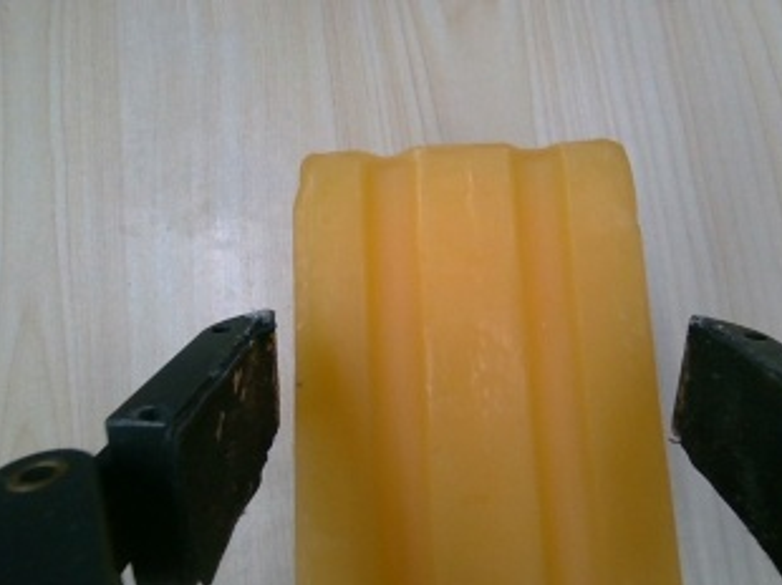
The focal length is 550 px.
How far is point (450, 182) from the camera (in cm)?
11.3
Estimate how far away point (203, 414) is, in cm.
7.0
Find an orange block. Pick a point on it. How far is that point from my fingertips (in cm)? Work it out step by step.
Where the fingertips would meet: at (466, 334), depth ≈ 11.2 cm
Orange block: at (480, 447), depth ≈ 10.4 cm
Ahead = object depth − fingertip depth = 10.4 − 11.2 = -0.8 cm
Right of the fingertips ≈ 0.2 cm
Down from the fingertips ≈ 2.1 cm
Straight-line distance = √(ahead² + right² + down²) = √((-0.8)² + 0.2² + 2.1²) = 2.3 cm
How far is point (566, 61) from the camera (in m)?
0.210
